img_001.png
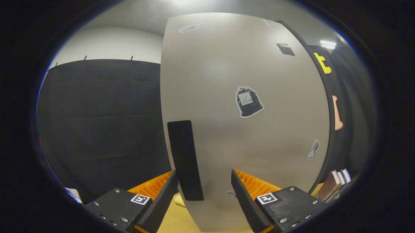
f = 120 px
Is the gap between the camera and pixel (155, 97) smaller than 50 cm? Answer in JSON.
{"answer": false}

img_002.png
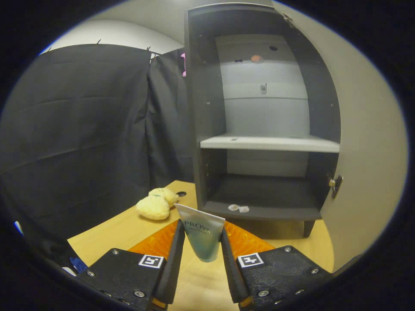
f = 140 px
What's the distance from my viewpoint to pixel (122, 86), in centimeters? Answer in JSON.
{"answer_cm": 78.7}

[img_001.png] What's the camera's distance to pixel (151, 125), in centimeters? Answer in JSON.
{"answer_cm": 93.8}

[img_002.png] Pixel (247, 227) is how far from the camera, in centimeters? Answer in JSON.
{"answer_cm": 40.0}

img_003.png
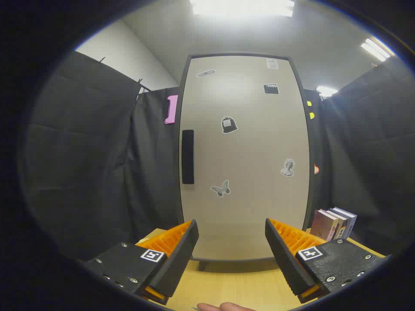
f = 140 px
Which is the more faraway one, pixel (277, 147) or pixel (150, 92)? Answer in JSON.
{"answer": "pixel (150, 92)"}

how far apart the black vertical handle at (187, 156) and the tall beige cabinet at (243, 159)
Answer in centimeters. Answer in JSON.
{"answer_cm": 13.1}

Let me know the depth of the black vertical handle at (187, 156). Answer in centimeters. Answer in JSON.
{"answer_cm": 33.8}

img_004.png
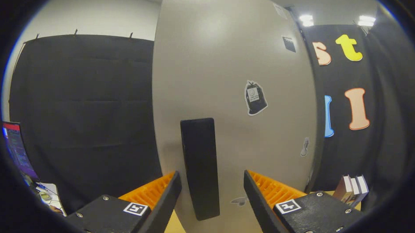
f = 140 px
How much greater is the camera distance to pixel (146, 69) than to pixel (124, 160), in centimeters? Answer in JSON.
{"answer_cm": 18.5}

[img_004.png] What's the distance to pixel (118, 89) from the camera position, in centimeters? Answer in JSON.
{"answer_cm": 92.3}

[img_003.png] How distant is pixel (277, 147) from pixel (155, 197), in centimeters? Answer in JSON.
{"answer_cm": 101.8}

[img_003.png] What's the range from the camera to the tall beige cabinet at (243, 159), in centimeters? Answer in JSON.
{"answer_cm": 32.0}

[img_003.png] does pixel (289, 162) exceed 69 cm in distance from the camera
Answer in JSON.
{"answer": false}

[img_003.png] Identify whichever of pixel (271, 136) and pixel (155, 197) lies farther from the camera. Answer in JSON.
{"answer": "pixel (155, 197)"}

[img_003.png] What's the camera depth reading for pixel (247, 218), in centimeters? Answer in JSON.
{"answer_cm": 31.2}

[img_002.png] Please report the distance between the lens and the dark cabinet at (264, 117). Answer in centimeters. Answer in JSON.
{"answer_cm": 49.7}

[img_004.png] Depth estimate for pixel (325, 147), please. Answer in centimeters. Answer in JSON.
{"answer_cm": 64.5}

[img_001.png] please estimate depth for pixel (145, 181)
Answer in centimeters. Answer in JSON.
{"answer_cm": 75.2}

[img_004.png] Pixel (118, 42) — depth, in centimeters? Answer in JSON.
{"answer_cm": 91.6}

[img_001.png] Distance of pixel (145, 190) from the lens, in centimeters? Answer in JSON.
{"answer_cm": 7.9}

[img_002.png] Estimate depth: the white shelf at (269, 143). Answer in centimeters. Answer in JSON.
{"answer_cm": 24.9}

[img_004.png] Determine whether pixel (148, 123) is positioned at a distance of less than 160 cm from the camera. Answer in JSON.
{"answer": true}

